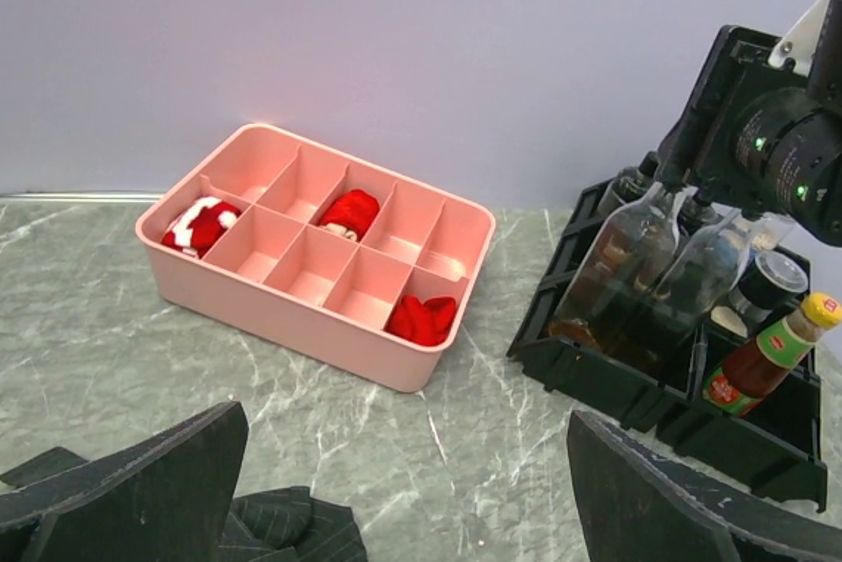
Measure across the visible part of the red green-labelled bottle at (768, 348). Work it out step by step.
Actual size ≈ 4.0 cm
Edges: (757, 337), (789, 369)
Size in the image = √((789 − 757)² + (369 − 337)²) = 45 px
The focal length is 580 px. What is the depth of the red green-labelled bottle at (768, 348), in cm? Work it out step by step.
Depth = focal length × actual size ÷ size in the image = 580 × 4.0 ÷ 45 = 51.6 cm
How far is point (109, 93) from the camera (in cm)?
58.3
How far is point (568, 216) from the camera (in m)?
0.839
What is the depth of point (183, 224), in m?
0.557
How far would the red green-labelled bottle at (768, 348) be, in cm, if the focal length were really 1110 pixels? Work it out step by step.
Depth = focal length × actual size ÷ size in the image = 1110 × 4.0 ÷ 45 = 98.7 cm
